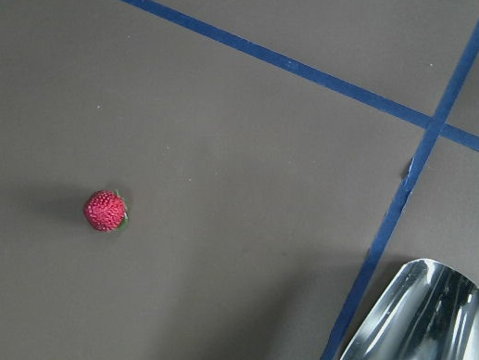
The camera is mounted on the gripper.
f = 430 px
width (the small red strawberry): 3.0 cm
